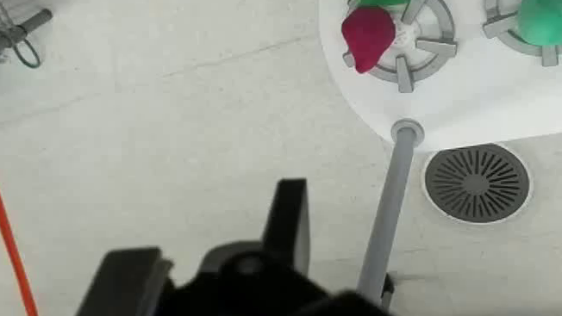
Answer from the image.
the point at (514, 263) depth (from camera)	5.4 ft
the point at (203, 215) depth (from camera)	6.3 ft
the point at (313, 172) depth (from camera)	5.6 ft
the point at (84, 0) depth (from camera)	5.3 ft
the point at (15, 246) depth (from camera)	7.5 ft
